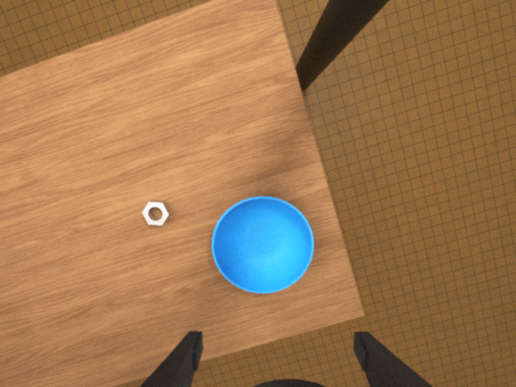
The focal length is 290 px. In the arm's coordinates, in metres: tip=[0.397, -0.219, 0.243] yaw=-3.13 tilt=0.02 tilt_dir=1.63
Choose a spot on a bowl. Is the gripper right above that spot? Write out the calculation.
Bowl: pixel (262, 244)
Going straight down, the gripper lands at: (265, 205)
Gap right in the image ≈ -0.006 m
Gap up in the image ≈ -0.073 m
Image right, in the arm's axes = (cos(yaw), sin(yaw)) = (cos(-3.13), sin(-3.13)) = (-1.000, -0.012)
Image up, in the arm's axes = (-sin(yaw), cos(yaw)) = (0.012, -1.000)
Move = gap right · image right + gap up · image up = -0.006 · (-1.000, -0.012) + (-0.073) · (0.012, -1.000) = (0.005, 0.073) m
Target = tip + move = (0.397, -0.219) + (0.005, 0.073) = (0.402, -0.146) m
Distance to move = √(0.005² + 0.073²) = 0.073 m
Lined up (within 0.02 m)? 0.073 ≥ 0.02, so no
